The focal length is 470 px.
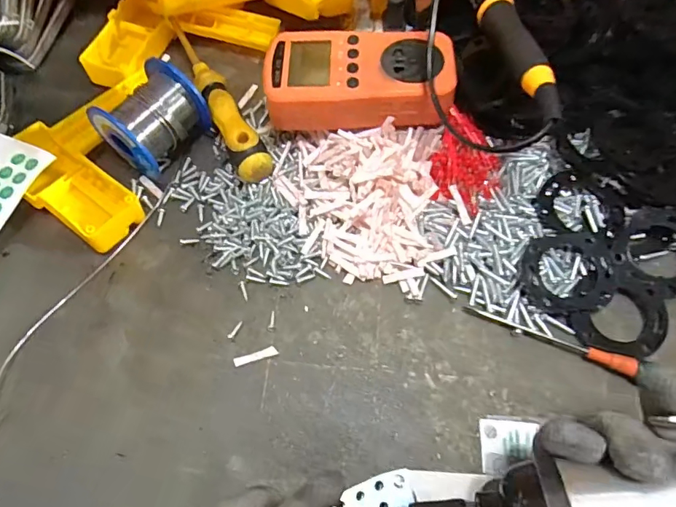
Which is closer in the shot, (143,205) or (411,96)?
(411,96)

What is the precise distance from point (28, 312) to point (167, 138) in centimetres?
15.3

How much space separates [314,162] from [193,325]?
14.3 cm

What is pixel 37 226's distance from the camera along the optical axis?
340 mm

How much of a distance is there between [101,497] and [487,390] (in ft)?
0.766

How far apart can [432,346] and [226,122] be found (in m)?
0.215

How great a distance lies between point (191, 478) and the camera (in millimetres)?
267

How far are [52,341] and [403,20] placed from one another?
0.346 m

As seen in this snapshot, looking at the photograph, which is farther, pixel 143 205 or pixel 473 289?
pixel 143 205

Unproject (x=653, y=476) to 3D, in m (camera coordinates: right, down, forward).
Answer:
(0.112, 0.079, 0.168)

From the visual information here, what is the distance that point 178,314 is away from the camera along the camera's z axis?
311 millimetres

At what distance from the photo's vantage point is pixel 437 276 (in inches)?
12.39

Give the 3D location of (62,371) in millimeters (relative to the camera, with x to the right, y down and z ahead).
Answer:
(-176, 76, 295)

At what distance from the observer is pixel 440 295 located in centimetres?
31.2

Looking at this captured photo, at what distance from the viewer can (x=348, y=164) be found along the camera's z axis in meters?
0.325

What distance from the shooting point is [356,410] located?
282 mm

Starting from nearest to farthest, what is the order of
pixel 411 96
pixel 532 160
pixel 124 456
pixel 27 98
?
pixel 124 456
pixel 411 96
pixel 532 160
pixel 27 98

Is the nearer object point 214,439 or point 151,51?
point 214,439

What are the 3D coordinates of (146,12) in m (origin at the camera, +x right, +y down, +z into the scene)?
(-0.186, -0.234, 0.448)

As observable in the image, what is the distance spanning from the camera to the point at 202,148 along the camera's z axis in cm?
37.1

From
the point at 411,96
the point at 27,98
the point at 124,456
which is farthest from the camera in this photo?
the point at 27,98

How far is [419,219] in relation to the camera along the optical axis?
0.322 m

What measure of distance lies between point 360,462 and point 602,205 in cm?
23.6
